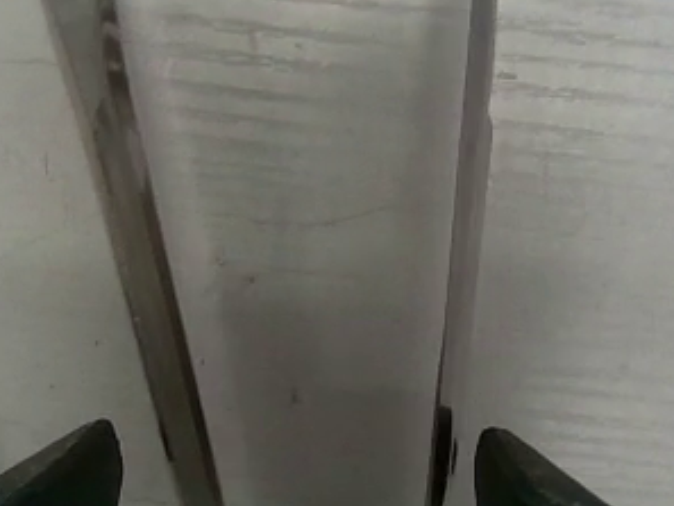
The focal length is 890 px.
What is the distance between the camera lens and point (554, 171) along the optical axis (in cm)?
15.9

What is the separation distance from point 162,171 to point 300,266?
0.030 meters

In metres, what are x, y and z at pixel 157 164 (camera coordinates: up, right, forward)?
(0.016, -0.032, 0.161)

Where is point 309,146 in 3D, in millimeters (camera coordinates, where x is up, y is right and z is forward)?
(18, -5, 160)

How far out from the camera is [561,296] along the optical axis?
16.2 centimetres

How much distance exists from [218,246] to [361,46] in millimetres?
43

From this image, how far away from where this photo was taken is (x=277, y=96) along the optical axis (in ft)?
0.521

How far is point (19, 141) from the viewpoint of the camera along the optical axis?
16.2 centimetres

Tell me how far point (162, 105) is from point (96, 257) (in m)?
0.030

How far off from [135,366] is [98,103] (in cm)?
4.8

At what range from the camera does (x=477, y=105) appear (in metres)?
0.158

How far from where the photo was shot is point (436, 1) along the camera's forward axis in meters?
0.155

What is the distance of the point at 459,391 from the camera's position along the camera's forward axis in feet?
0.543

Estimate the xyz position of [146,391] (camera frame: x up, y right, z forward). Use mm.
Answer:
(-27, -36, 168)

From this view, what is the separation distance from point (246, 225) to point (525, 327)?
2.14 inches

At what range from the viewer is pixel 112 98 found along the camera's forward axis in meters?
0.160

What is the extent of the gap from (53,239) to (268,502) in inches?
2.55

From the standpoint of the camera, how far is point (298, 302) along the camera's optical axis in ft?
0.539
